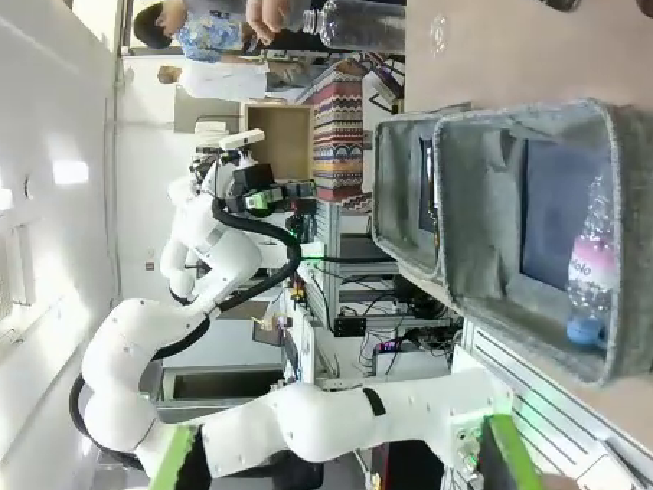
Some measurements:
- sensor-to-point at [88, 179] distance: 4692 millimetres.
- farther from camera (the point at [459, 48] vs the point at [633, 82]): The point at [459, 48].
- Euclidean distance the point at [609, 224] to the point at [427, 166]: 500 millimetres.
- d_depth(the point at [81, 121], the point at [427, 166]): 3539 millimetres.
